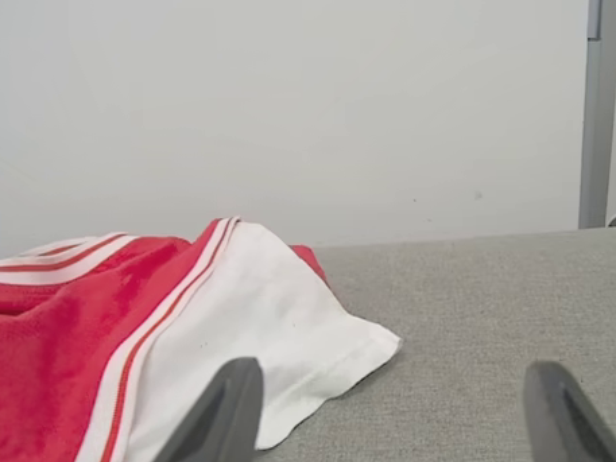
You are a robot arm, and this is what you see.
1. Measure how far the surface at (503, 22) and the surface at (519, 222) are from each other. I need it in centimetres.
roughly 19.4 centimetres
2. Between the surface at (402, 387) and the surface at (492, 166), how far is it, in centimetres?
roughly 39.9 centimetres
3. Can you tell how far the surface at (498, 22) is from the camera, in centimetres?
roughly 60.2 centimetres
4. So how far away from us is the surface at (550, 422) in this picture, in centimetres?
roughly 8.7 centimetres
5. Would you say the surface at (492, 166) is behind the surface at (402, 387), depth-wise, from the camera's view? (yes/no)
yes
